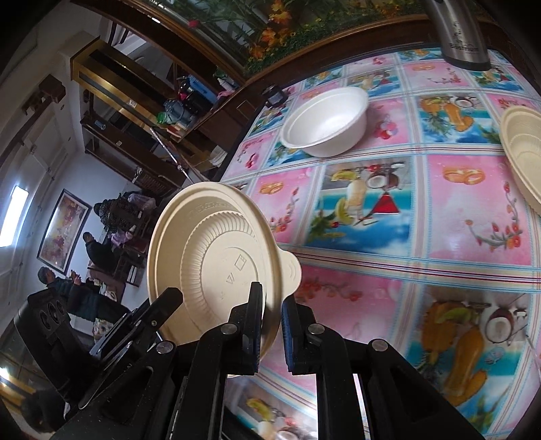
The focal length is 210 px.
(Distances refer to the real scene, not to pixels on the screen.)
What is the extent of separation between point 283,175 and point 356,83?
281 mm

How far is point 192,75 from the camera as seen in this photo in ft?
3.92

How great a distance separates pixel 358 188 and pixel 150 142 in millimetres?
4860

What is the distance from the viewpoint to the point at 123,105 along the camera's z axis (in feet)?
5.09

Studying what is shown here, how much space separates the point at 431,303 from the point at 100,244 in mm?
4092

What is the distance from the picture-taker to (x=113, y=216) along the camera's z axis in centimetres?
246.3

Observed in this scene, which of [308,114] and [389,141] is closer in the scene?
[389,141]

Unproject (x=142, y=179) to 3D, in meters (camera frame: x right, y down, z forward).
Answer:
(-2.628, -1.146, 3.724)

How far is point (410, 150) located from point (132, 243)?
3.79 m

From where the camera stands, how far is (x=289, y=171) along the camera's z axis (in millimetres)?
334

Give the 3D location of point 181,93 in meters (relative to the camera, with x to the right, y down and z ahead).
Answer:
(-0.822, -1.349, 1.542)

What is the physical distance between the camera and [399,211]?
0.18 m

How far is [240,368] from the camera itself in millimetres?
65

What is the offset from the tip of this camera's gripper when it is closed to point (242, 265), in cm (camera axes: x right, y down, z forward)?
(-2.1, -1.1, 3.5)

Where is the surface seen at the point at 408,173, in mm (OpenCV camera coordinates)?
(161, -68, 190)

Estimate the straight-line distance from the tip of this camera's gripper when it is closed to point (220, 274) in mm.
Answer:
65

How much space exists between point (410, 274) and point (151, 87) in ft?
8.41

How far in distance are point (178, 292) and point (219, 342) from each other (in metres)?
0.12

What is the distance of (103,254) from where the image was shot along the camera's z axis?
9.250ft

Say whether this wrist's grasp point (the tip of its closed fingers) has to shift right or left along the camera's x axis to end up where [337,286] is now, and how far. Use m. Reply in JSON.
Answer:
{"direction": "right", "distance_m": 0.070}

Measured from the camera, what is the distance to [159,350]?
6.2 cm

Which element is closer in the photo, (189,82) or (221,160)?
(189,82)

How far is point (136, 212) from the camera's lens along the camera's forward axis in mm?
2786

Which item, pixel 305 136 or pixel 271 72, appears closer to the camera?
pixel 305 136

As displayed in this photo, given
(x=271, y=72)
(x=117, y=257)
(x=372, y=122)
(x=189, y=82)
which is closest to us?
(x=372, y=122)

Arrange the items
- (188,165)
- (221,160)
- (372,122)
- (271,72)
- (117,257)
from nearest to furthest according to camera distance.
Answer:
1. (372,122)
2. (271,72)
3. (221,160)
4. (188,165)
5. (117,257)

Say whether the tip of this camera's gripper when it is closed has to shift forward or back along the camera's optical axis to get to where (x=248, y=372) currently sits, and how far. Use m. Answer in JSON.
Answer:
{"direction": "back", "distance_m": 0.064}
